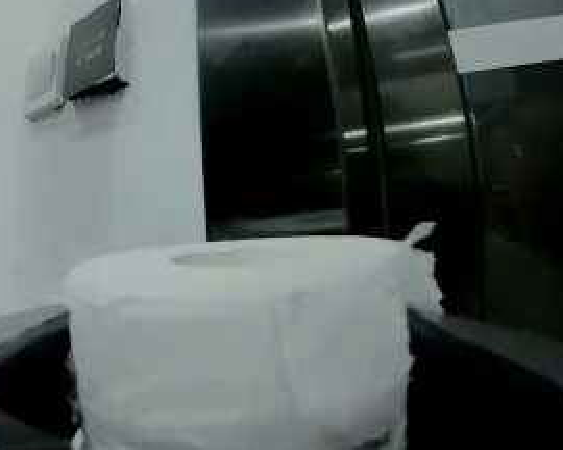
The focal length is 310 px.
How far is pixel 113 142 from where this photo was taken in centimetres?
25.0

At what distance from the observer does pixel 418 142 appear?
313mm

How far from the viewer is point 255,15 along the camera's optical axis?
0.139 meters

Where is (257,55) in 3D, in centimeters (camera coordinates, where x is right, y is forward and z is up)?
(-1.1, 14.2, 8.5)

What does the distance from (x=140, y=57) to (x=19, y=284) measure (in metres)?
0.322

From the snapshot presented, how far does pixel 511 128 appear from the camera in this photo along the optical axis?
0.287m

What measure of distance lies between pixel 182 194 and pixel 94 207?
11.0cm

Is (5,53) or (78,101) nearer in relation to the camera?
(78,101)

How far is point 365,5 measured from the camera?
305 mm

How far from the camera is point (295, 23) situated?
133mm

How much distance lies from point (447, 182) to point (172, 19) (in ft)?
1.011

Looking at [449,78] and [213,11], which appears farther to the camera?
[449,78]

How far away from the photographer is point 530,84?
0.272 meters

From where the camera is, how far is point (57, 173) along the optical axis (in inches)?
11.10

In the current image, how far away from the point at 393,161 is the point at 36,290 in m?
0.428

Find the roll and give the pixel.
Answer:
[238,448]

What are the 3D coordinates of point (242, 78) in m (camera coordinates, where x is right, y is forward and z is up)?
(-0.019, 0.147, 0.074)

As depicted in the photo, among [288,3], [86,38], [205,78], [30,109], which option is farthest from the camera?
[30,109]
